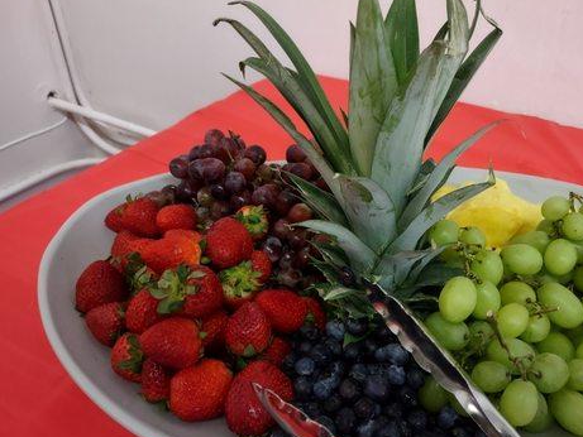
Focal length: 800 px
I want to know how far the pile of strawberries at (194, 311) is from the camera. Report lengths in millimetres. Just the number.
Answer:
508
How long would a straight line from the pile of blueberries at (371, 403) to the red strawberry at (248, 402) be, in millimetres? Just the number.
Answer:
74
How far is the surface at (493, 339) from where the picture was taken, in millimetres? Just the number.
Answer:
493
